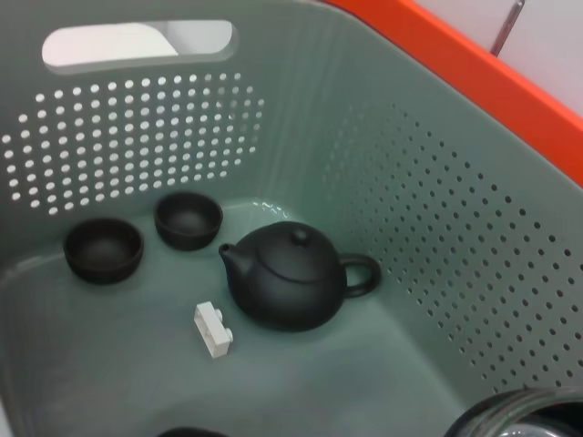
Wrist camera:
What distance separates the dark teapot located at (290,288) from the small white block located at (214,330)?
Options: 55 mm | 84 mm
55 mm
What's the range from the camera to the dark teapot located at (290,288)?
Options: 358 mm | 545 mm
358 mm
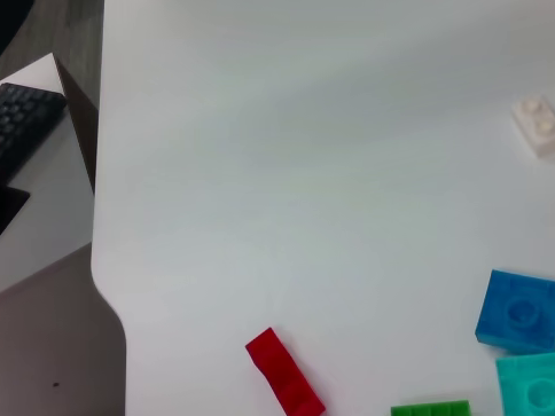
What distance separates the dark red block located at (283,376) from the blue block located at (522,309)?
Options: 52 mm | 75 mm | 36 mm | 108 mm
108 mm
What's the range from the camera to the white block located at (541,126)?
Options: 342 mm | 192 mm
342 mm
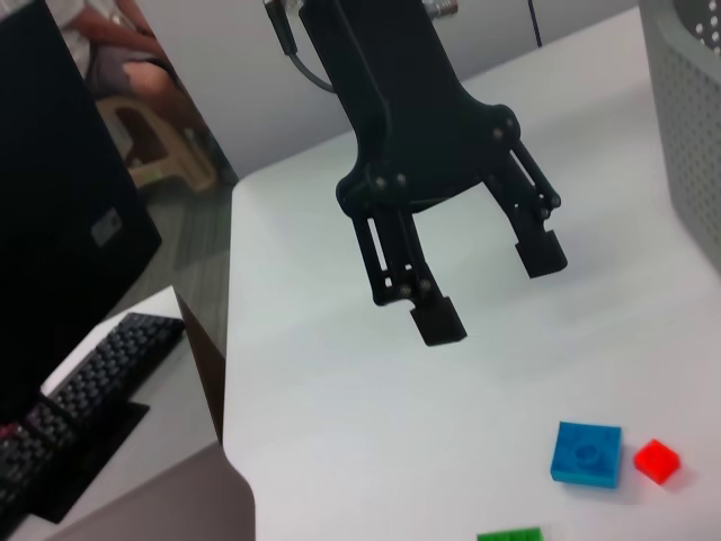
What distance separates point (201,165) from the blue block located at (586,454)?
Options: 602 mm | 300 mm | 2432 mm | 1211 mm
2432 mm
What's the range from the camera to the blue block located at (586,454)?
Options: 748 mm | 167 mm | 354 mm
354 mm
